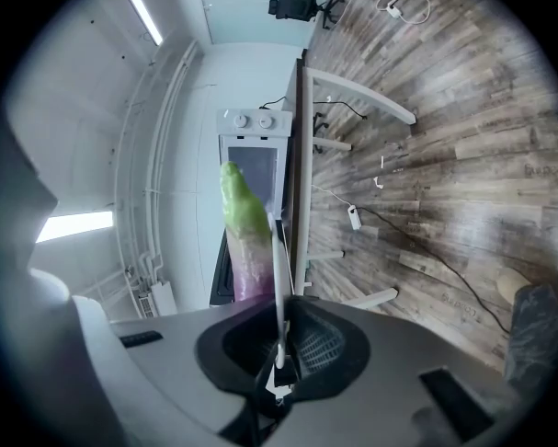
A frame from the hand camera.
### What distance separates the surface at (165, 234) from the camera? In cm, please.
about 240.8 centimeters

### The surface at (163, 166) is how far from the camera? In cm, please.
about 224.8 centimeters

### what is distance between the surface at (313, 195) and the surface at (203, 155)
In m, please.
about 2.192 meters

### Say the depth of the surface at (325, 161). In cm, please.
about 174.6 centimeters

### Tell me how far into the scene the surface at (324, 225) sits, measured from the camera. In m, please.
about 1.841 meters

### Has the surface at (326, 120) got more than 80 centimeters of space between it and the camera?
yes

